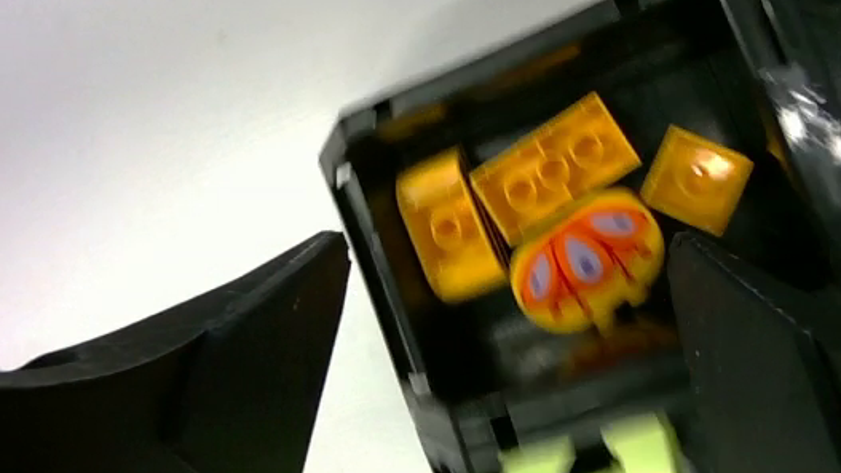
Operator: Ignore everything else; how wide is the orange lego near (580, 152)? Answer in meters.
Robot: About 0.032 meters.
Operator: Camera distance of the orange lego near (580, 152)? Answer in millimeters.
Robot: About 255 millimeters.
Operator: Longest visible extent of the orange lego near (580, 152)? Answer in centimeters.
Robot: About 6.3 centimeters.
